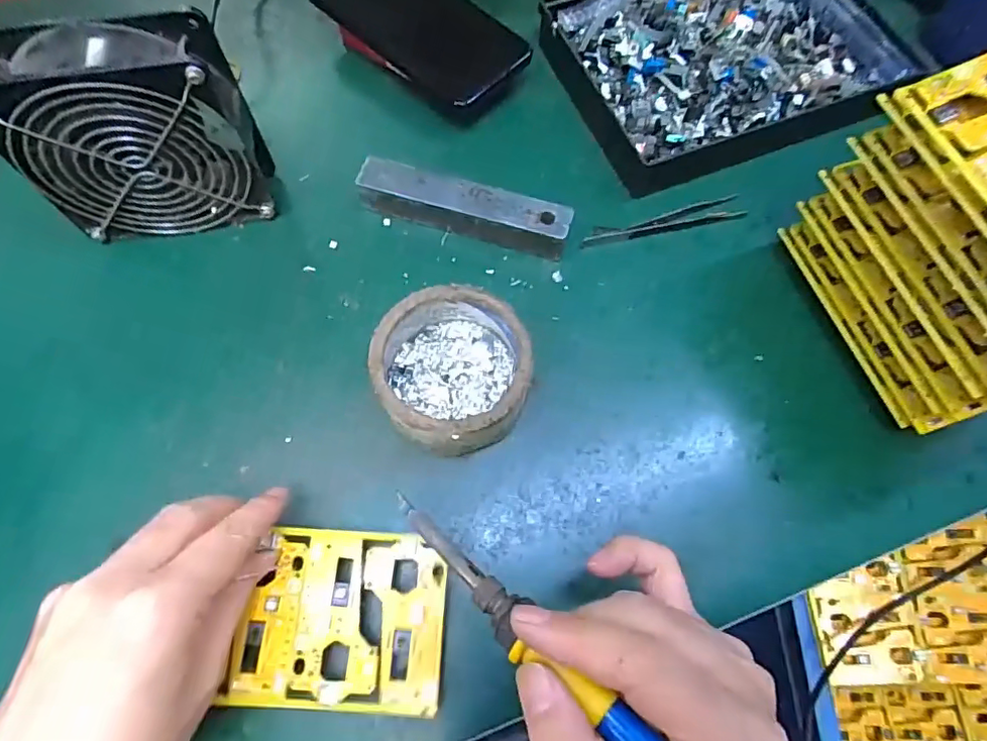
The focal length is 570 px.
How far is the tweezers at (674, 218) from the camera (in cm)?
38.3
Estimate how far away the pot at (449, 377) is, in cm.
31.6
